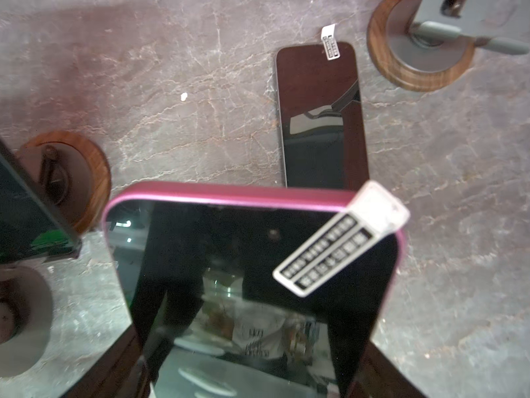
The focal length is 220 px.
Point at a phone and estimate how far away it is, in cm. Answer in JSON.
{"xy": [318, 83], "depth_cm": 19.6}
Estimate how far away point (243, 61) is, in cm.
20.9
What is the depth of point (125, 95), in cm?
20.7
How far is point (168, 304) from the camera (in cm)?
6.6
